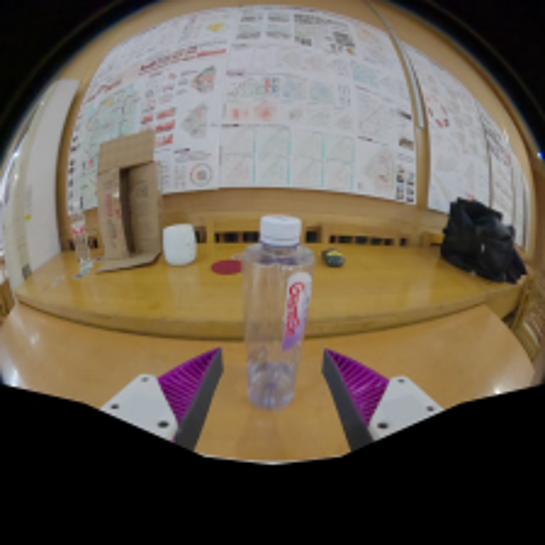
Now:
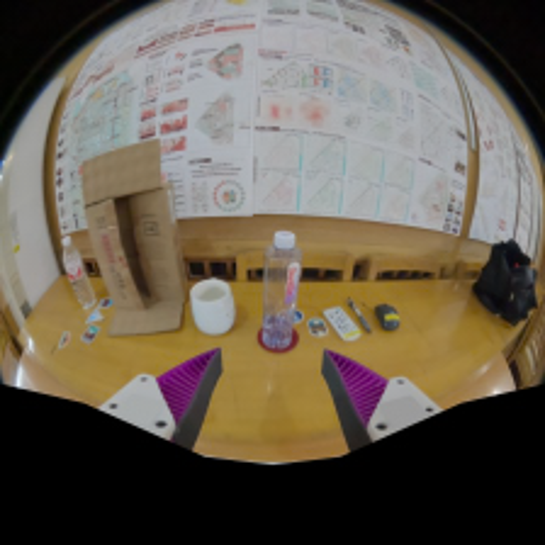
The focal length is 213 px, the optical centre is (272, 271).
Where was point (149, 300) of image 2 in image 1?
[133, 252]
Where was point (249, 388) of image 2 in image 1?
[196, 289]
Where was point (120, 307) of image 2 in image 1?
[109, 258]
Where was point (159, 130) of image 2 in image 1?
[154, 130]
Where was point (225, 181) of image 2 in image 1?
[199, 164]
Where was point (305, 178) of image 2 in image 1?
[258, 159]
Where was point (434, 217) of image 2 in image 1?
[382, 186]
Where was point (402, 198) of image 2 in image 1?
[345, 170]
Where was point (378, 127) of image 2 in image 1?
[317, 116]
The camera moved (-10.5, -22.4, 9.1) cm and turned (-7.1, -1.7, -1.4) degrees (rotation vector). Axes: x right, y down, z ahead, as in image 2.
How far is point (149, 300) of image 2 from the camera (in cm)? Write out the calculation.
In image 1: (133, 252)
Lens distortion: too large to triangulate
Estimated depth ≈ 51.0 cm
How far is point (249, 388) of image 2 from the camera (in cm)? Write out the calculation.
In image 1: (196, 289)
Lens distortion: too large to triangulate
Estimated depth ≈ 33.6 cm
